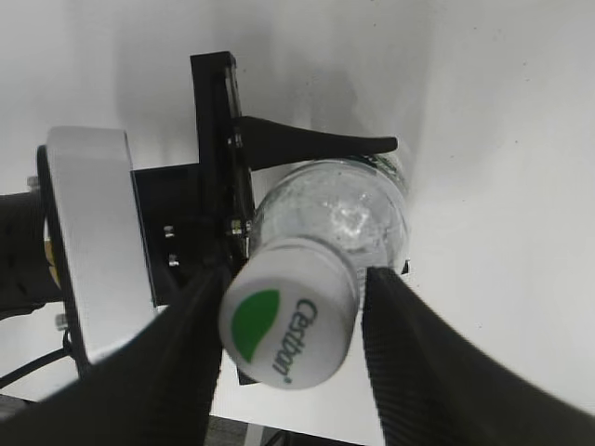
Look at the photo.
1. Is the spot at pixel (486, 113) set back farther from the camera than the spot at pixel (89, 207)?
[A] No
[B] Yes
B
2. Is the spot at pixel (177, 249) set back farther from the camera than the spot at pixel (79, 349)?
[A] No
[B] Yes
B
3. Is the spot at pixel (178, 429) set back farther from the camera than the spot at pixel (182, 64)?
[A] Yes
[B] No
B
4. Estimate the distance from the camera to the spot at pixel (480, 85).
[A] 131 mm
[B] 438 mm
[C] 72 mm
[D] 240 mm
D
5. Please give distance of the spot at pixel (79, 349) from the spot at pixel (178, 429).
[A] 41 mm
[B] 147 mm
[C] 78 mm
C
6. how far is the spot at pixel (177, 249) from the spot at pixel (182, 64) in real life
[A] 160 mm
[B] 338 mm
A
